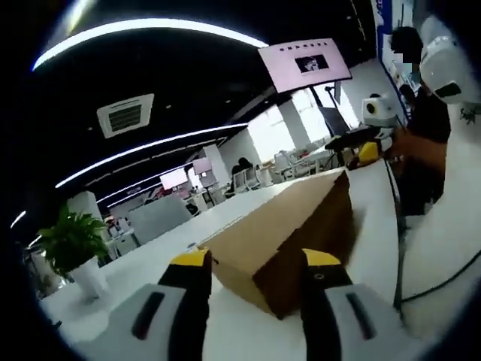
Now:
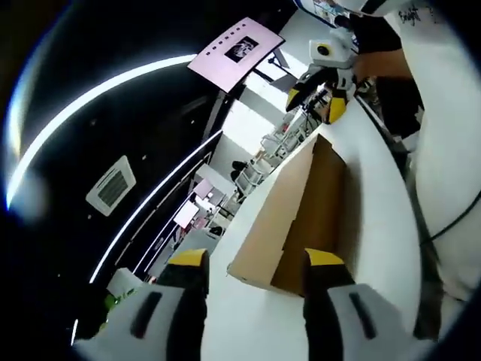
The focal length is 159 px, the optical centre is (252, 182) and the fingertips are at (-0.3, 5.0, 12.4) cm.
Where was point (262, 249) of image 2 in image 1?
[249, 242]
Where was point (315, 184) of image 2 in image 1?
[321, 214]
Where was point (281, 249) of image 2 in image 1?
[276, 248]
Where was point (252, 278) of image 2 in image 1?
[231, 264]
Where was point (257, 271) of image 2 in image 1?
[241, 258]
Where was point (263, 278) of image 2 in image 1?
[244, 268]
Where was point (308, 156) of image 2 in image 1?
[327, 184]
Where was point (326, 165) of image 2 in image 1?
[336, 203]
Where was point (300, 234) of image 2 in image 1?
[296, 244]
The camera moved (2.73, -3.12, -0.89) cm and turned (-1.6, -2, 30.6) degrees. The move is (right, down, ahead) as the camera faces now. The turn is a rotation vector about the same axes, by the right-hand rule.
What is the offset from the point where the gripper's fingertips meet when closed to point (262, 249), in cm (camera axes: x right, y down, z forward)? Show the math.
In image 1: (249, 242)
Lens distortion: small
Without the rotation = (249, 242) rotated by (1.6, 2, -30.6) degrees = (284, 229)
Shift in x = 284 - 262 = 22 px
Pixels from centre = 284 - 252 = 32 px
Depth = (focal length * move right - pixels from centre * move ahead) / shift = (159 * 2.73 - 32 * (-0.89)) / 22 = (434.07 - (-28.48)) / 22 = 462.55 / 22 = 21.0 cm
Right of the camera: about 1.5 cm
Down from the camera: about 9.4 cm
Offset = (right, down, depth) - fingertips = (1.5, 9.4, 21.0) - (-0.3, 5.0, 12.4) = (1.8, 4.4, 8.6) cm
Between the fingers? no
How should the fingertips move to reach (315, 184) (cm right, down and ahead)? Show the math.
In image 1: (321, 214)
Lens distortion: too large to triangulate
Depth by eye: about 22.5 cm
Right of the camera: about 9.5 cm
Down from the camera: about 0.3 cm
Offset = (right, down, depth) - fingertips = (9.5, 0.3, 22.5) - (-0.3, 5.0, 12.4) = (9.8, -4.7, 10.1) cm
Between the fingers? no
